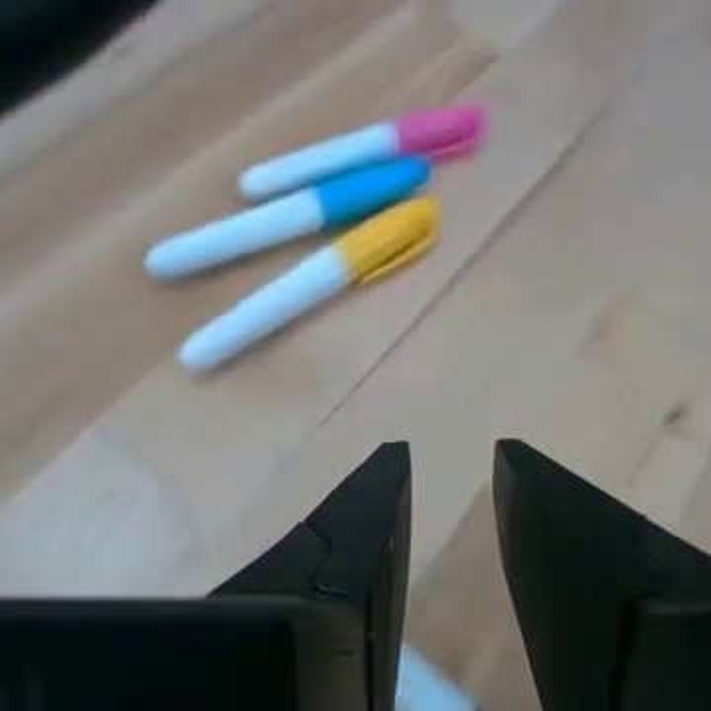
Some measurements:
In this image, the yellow cap sits on the gripper's left.
The lateral offset of the marker located at (336,204) from the gripper fingertips is 3 cm left.
According to the wrist camera, the marker located at (336,204) sits relative to the claw's center line at 3 cm up.
